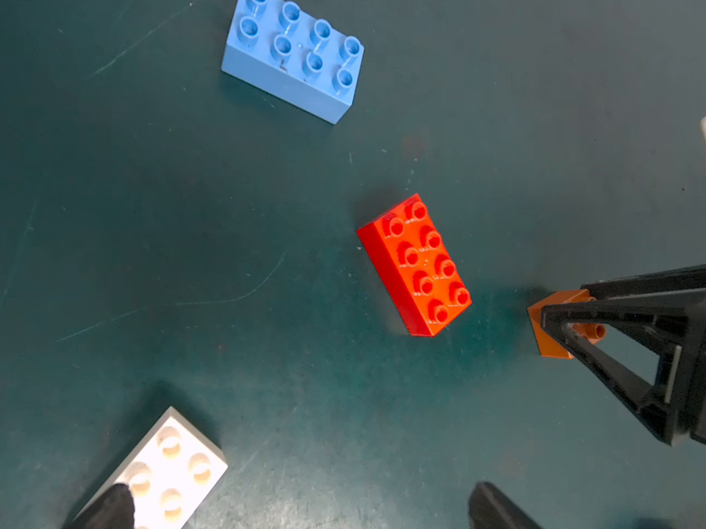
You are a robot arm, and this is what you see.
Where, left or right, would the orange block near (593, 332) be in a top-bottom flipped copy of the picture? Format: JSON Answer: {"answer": "right"}
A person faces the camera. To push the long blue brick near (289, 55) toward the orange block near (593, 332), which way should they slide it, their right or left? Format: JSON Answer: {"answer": "left"}
